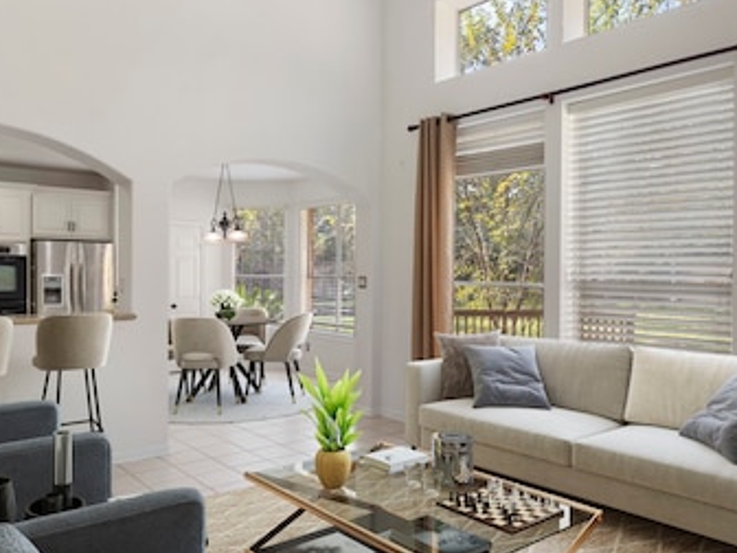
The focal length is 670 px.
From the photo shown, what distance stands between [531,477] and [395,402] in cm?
249

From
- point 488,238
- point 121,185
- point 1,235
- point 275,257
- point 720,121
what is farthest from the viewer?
point 275,257

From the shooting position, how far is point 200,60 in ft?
16.8

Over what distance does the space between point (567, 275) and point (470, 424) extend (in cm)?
153

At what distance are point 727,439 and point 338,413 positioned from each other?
70.5 inches

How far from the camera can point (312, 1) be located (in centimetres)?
581

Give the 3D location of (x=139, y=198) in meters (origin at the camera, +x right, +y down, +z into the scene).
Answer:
(-1.63, -0.56, 4.78)

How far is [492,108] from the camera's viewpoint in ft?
17.5

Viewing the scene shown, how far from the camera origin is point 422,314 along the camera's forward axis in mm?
5675

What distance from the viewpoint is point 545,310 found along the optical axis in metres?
5.02

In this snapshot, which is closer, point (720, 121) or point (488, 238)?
point (720, 121)

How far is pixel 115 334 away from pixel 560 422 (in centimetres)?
306

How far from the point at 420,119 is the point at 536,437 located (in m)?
3.26

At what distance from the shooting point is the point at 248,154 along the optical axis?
5385 mm

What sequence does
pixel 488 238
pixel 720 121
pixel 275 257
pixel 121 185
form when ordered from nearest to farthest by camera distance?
1. pixel 720 121
2. pixel 121 185
3. pixel 488 238
4. pixel 275 257

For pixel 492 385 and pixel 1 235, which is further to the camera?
pixel 1 235

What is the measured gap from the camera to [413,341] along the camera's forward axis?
5722 mm

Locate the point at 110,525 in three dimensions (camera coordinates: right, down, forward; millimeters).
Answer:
(-623, 602, 1622)

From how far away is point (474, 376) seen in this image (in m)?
4.30

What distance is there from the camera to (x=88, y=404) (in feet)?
15.0

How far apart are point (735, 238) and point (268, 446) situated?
11.5 feet

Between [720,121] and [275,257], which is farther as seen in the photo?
[275,257]

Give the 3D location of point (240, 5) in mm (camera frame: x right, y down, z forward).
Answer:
(-1023, -2163, 5344)
